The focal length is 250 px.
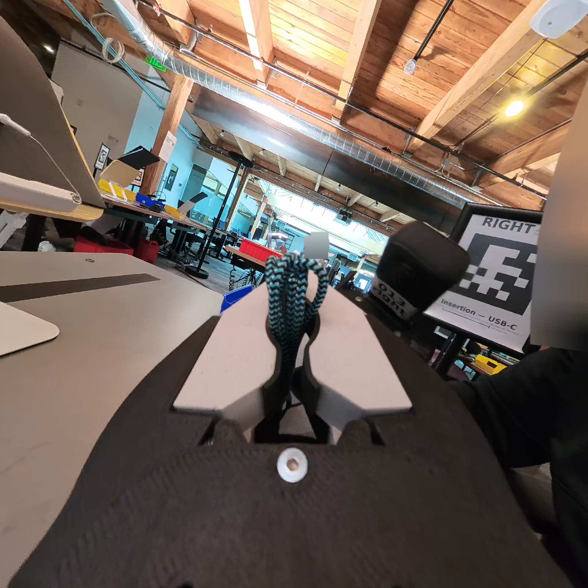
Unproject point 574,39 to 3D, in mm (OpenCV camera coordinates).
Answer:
(2317, -2102, 2038)

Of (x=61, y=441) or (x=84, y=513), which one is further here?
(x=61, y=441)

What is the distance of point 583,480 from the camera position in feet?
0.784

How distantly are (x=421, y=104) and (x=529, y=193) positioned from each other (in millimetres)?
2209

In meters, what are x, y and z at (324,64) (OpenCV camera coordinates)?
(0.418, -3.115, 3.352)

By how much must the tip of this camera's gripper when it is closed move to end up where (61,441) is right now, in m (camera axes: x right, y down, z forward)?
(-0.195, 0.139, 0.055)

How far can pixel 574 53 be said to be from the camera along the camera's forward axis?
6.982ft

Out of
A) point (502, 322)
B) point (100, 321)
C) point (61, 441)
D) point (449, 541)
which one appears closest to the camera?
point (449, 541)

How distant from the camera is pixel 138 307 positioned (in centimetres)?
49.4

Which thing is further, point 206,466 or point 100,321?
point 100,321

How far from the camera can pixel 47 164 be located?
11.36 inches

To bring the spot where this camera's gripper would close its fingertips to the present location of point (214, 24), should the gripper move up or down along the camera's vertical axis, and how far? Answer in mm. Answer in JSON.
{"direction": "up", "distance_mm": 3788}

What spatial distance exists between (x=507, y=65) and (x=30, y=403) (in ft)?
11.182

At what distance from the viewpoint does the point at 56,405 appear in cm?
23.4

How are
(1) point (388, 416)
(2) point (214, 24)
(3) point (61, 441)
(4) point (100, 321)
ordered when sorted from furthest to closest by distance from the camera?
(2) point (214, 24) → (4) point (100, 321) → (3) point (61, 441) → (1) point (388, 416)

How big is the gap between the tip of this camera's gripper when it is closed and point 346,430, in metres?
0.106

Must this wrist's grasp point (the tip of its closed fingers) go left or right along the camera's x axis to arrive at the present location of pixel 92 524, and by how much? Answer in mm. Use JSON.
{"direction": "left", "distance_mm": 34}

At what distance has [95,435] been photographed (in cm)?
22.4

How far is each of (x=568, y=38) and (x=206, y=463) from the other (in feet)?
12.241

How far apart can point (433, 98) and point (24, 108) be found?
4.225 meters

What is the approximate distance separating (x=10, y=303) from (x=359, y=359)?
493mm

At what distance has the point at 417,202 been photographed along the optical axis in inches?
168.83

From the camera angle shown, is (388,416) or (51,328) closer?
(388,416)

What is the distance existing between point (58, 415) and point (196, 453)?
274 millimetres

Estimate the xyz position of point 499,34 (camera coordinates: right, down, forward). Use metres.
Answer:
(1.847, -2.334, 2.216)

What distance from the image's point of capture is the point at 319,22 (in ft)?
9.245

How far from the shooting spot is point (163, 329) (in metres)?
0.455
